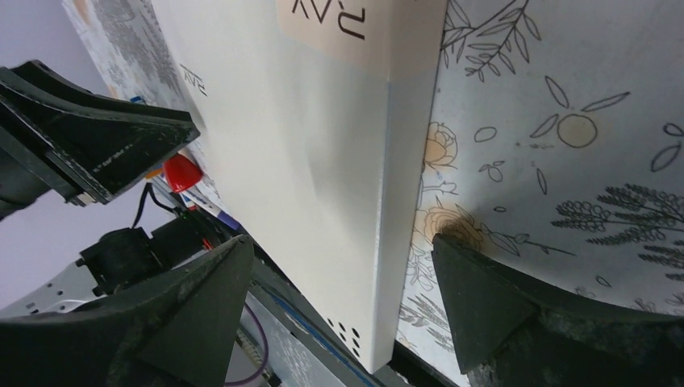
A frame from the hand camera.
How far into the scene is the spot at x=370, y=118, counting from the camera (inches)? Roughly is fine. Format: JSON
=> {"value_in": 5}
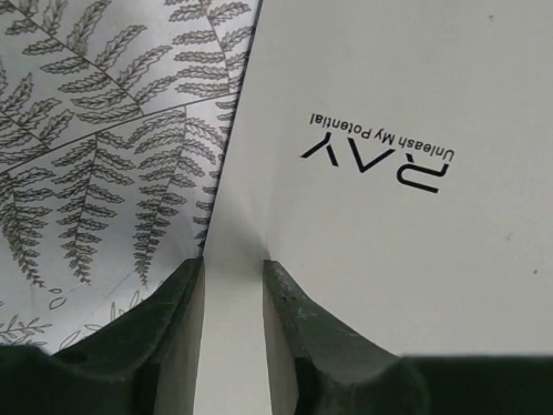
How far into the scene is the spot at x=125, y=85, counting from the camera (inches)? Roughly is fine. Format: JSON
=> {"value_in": 4}
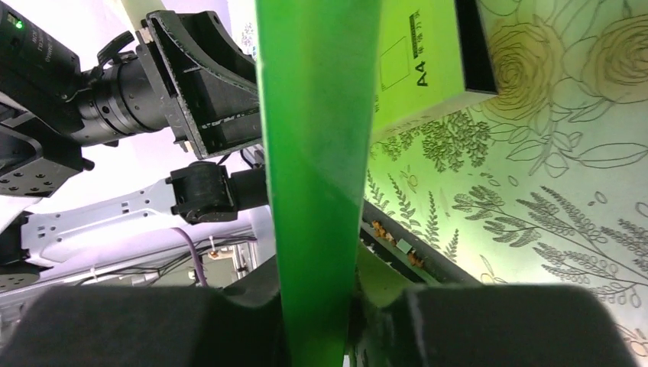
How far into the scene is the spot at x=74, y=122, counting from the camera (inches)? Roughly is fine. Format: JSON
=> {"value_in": 10}
